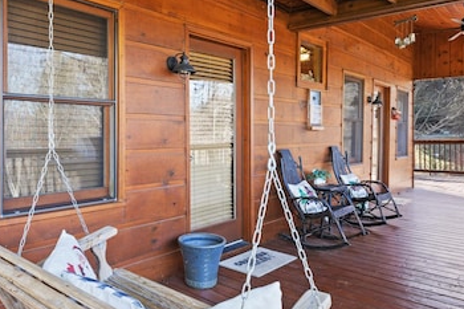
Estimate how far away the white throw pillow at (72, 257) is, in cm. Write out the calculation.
Endpoints: (51, 251), (96, 278)
Physical span ≈ 23.0 cm
Span in the image = √((96 - 51)² + (278 - 251)²) = 52 px
Focal length ≈ 380 px
Distance from the camera = focal length · physical span / span in the image = 380 · 23.0 / 52 = 168.1 cm
